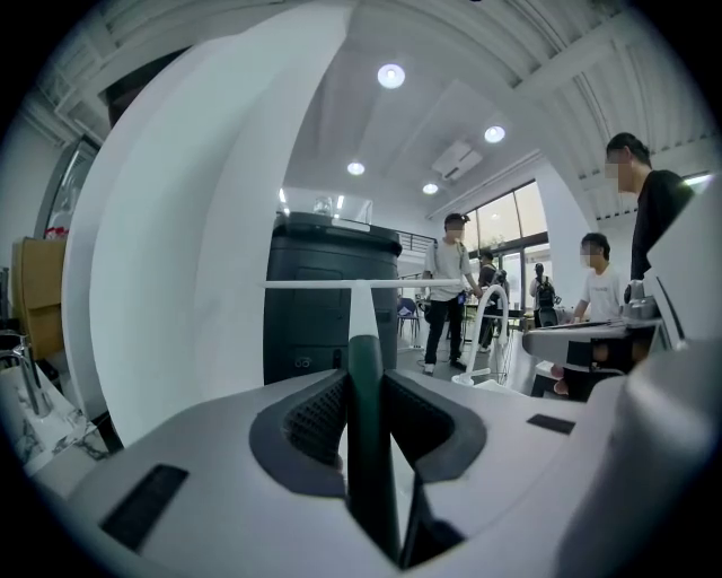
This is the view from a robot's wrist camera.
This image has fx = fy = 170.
**Question:** Locate the squeegee with one point.
**Answer:** (361,308)

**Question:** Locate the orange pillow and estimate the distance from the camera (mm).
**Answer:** not found

**Question:** Check which of point (223,207) and point (369,210) is farther from the camera.
**Answer:** point (369,210)

